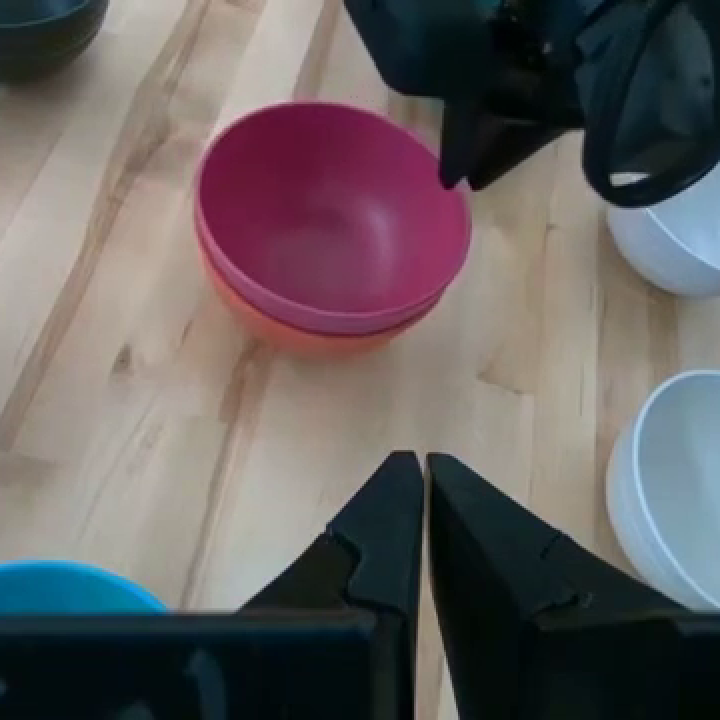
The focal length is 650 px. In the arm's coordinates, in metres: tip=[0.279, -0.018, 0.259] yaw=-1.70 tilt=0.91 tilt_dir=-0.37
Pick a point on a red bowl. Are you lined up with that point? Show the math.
Red bowl: pixel (321, 323)
Going straight down, the gripper lands at: (238, 653)
Gap right in the image ≈ 0.017 m
Gap up in the image ≈ 0.143 m
Image right, in the arm's axes = (cos(yaw), sin(yaw)) = (cos(-1.70), sin(-1.70)) = (-0.129, -0.992)
Image up, in the arm's axes = (-sin(yaw), cos(yaw)) = (0.992, -0.129)
Move = gap right × image right + gap up × image up = 0.017 × (-0.129, -0.992) + 0.143 × (0.992, -0.129) = (0.140, -0.035) m
Target = tip + move = (0.279, -0.018) + (0.140, -0.035) = (0.419, -0.053) m
Distance to move = √(0.140² + (-0.035)²) = 0.144 m
Lined up (within 0.02 m)? 0.144 ≥ 0.02, so no
